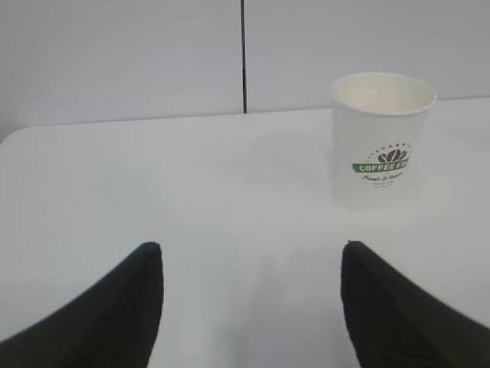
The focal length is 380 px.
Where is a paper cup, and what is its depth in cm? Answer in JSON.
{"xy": [382, 139], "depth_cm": 30.9}
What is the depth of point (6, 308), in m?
0.287
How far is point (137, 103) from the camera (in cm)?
53.7
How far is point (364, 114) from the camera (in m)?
0.298
